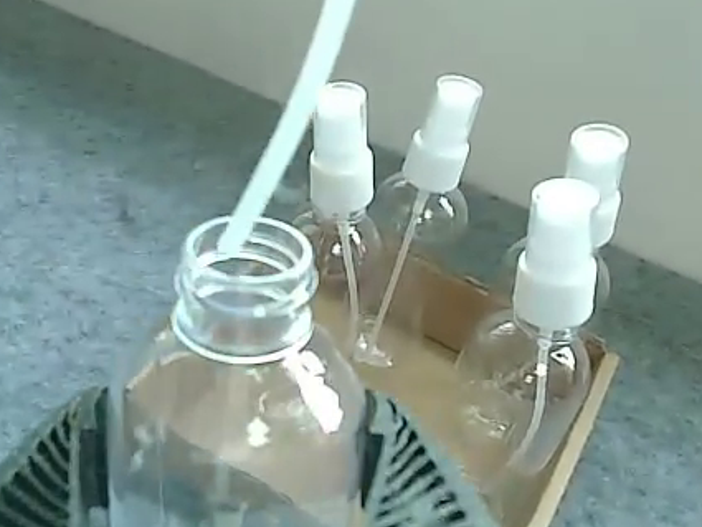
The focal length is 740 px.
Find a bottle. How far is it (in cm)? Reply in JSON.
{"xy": [237, 410], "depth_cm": 11.1}
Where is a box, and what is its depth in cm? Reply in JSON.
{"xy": [422, 382], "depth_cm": 35.1}
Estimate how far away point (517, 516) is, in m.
0.280
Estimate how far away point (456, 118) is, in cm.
27.5
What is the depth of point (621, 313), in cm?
41.5
